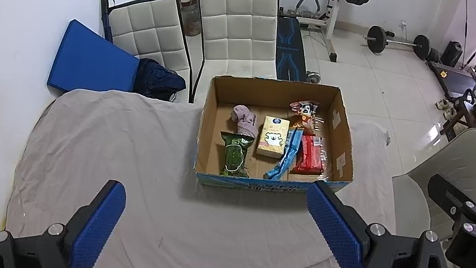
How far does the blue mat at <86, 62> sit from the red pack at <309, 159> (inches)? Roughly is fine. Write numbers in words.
Thirty-five inches
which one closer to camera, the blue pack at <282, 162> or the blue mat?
The blue pack
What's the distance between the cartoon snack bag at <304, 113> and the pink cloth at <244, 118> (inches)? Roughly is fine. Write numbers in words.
Six inches
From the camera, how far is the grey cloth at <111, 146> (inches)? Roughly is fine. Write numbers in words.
Twenty-three inches
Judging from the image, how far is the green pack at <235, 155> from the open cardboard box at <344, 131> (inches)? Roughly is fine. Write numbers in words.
Eleven inches
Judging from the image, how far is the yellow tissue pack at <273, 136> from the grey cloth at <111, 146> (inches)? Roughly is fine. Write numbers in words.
Seventeen inches
